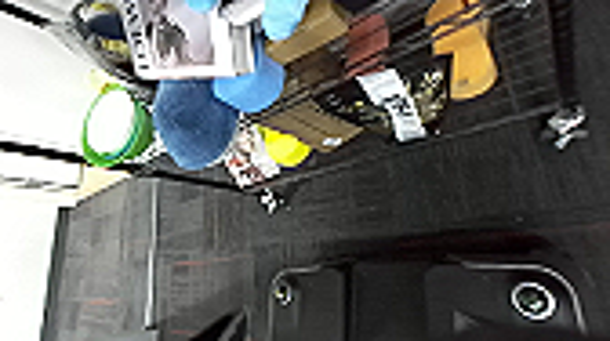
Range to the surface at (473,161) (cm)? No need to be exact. About 83 centimetres.
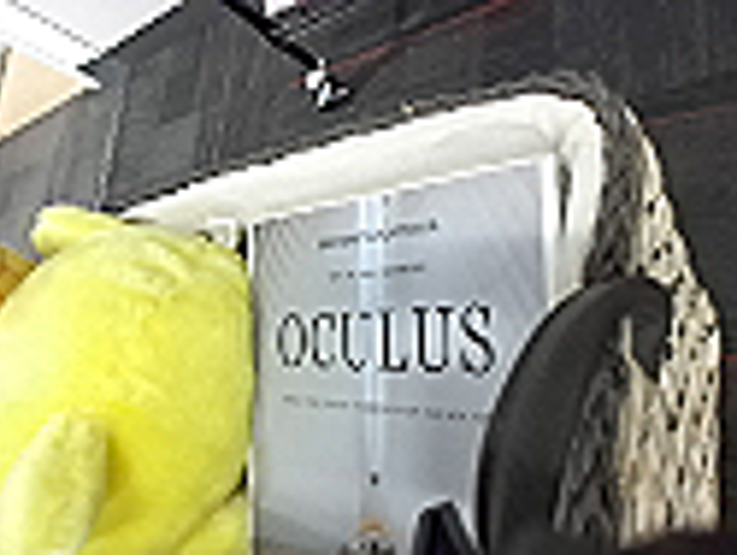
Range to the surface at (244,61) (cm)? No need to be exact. About 138 centimetres.
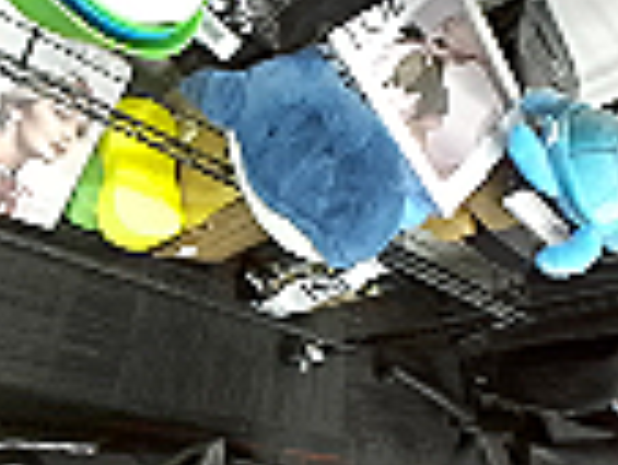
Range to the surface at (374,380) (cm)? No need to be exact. About 138 centimetres.
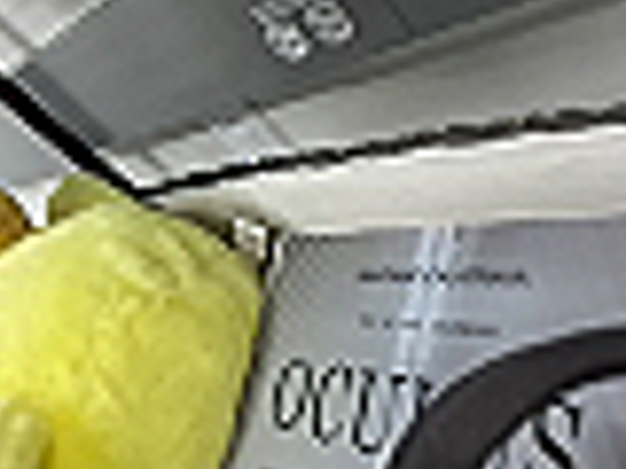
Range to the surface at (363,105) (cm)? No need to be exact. About 57 centimetres.
